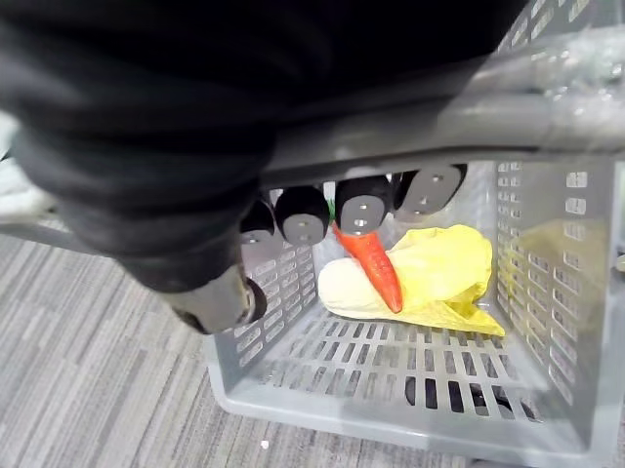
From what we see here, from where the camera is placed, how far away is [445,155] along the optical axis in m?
0.065

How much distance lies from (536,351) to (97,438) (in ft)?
3.327

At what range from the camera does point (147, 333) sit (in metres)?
0.865

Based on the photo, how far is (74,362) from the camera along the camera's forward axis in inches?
35.81

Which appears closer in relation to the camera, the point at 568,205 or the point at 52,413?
the point at 568,205

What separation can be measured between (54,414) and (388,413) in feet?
3.591

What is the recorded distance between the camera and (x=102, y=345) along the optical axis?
0.901 meters

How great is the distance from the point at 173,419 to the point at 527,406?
2.564ft

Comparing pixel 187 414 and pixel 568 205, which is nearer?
pixel 568 205

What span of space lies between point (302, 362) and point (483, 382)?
141mm

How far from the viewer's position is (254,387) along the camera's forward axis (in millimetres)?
234

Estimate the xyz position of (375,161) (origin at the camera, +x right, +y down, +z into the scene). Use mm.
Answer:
(16, -19, 68)

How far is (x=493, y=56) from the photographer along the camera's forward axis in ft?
0.185

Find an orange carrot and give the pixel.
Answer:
(377,269)

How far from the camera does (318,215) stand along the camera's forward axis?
0.099m

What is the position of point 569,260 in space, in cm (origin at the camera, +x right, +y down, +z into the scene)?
(15.5, 0.9, 17.4)

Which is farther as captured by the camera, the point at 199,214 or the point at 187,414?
the point at 187,414

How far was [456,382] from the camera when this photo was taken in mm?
227
